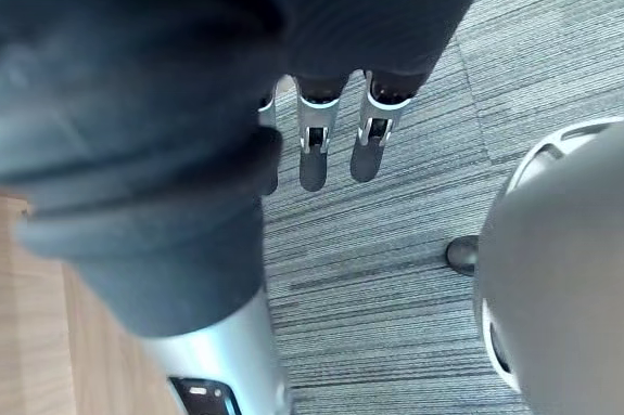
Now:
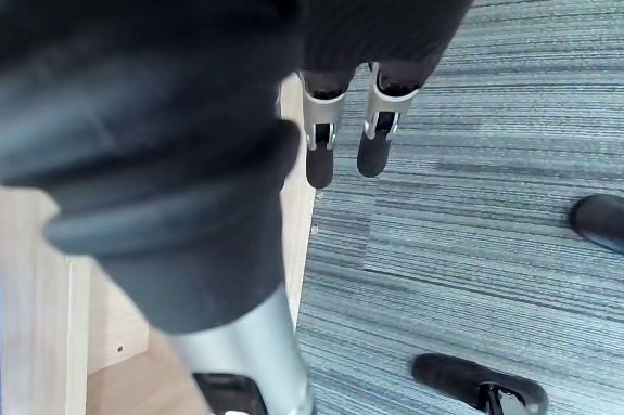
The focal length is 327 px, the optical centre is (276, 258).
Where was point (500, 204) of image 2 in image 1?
[342, 306]
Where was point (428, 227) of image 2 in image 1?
[300, 339]
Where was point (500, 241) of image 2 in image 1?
[354, 335]
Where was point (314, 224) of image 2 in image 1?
hidden
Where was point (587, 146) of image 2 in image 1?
[379, 248]
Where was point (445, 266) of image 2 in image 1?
[325, 368]
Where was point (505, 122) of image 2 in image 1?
[319, 246]
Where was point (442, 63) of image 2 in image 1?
[263, 215]
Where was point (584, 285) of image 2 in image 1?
[426, 353]
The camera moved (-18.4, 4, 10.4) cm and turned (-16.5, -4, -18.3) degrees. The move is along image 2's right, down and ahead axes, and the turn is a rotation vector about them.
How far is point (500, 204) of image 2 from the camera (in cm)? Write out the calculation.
In image 1: (342, 306)
Lens distortion: small
Corrected for the turn = (342, 306) rotated by (16.5, 4, 18.3) degrees = (362, 235)
Parallax in x = 362 - 500 = -138 px
Pixels from centre = 362 - 276 = 86 px
Depth = (focal length × move right - pixels from centre × move ahead) / parallax = (327 × (-18.4) - 86 × 10.4) / (-138) = (-6016.8 - 894.4) / (-138) = -6911.2 / (-138) = 50.1 cm
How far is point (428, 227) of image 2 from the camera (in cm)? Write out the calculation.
In image 1: (300, 339)
Lens distortion: small
Corrected for the turn = (300, 339) rotated by (16.5, 4, 18.3) degrees = (310, 252)
Parallax in x = 310 - 428 = -118 px
Pixels from centre = 310 - 276 = 34 px
Depth = (focal length × move right - pixels from centre × move ahead) / parallax = (327 × (-18.4) - 34 × 10.4) / (-118) = (-6016.8 - 353.6) / (-118) = -6370.4 / (-118) = 54.0 cm
